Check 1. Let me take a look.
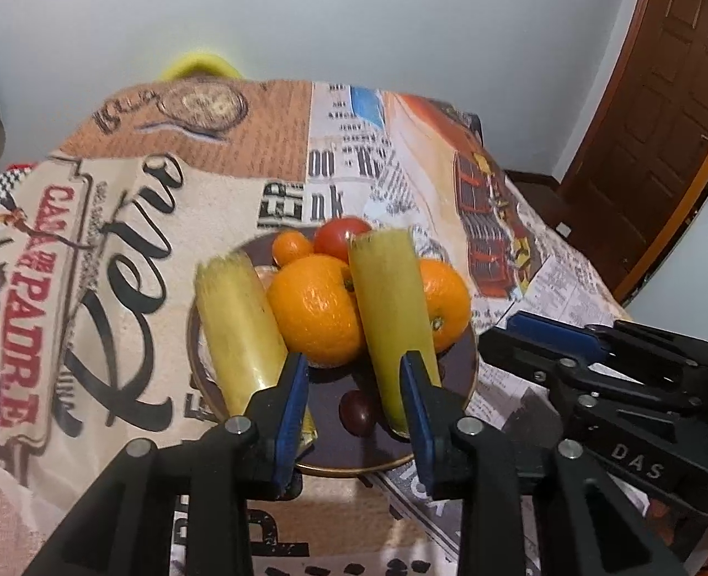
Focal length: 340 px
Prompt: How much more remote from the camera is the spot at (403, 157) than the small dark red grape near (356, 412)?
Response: 8.5 inches

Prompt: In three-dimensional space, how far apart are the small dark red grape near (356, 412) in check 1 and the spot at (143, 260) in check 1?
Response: 7.7 inches

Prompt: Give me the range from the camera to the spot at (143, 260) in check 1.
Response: 9.0 inches

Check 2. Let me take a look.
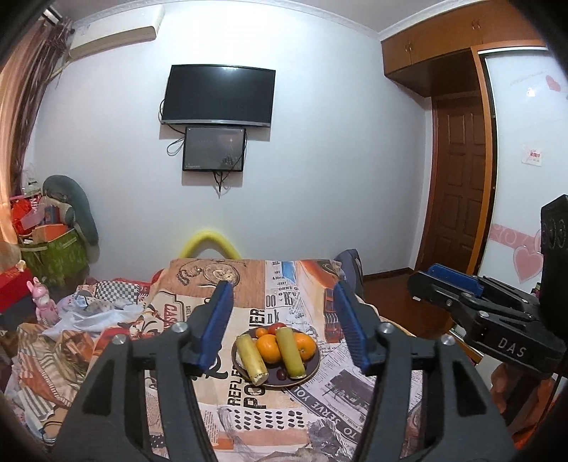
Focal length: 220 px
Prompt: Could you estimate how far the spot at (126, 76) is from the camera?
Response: 37.2 inches

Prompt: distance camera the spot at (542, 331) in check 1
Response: 6.0 inches

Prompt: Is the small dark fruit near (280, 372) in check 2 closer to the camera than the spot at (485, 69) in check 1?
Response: Yes

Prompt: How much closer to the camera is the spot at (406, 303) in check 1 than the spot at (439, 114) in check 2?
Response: 57.5 inches

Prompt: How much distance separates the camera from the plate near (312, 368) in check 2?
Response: 15.1 inches

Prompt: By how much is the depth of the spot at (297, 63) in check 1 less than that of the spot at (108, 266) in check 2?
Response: 8.3 inches

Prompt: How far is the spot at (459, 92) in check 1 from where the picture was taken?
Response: 51.0 inches

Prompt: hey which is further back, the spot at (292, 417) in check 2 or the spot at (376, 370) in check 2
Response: The spot at (292, 417) in check 2

